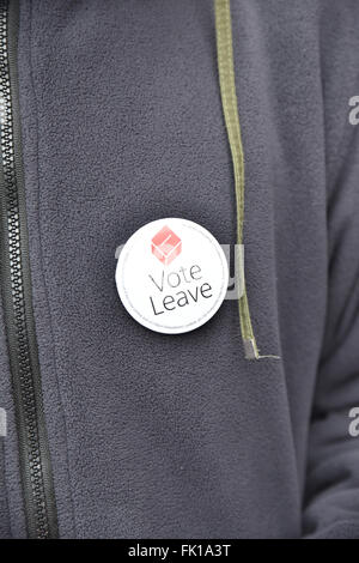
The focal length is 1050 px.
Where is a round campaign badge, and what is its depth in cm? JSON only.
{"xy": [172, 276], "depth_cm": 34.7}
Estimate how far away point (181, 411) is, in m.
0.359
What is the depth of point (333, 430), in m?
0.403
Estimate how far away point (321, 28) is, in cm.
37.0
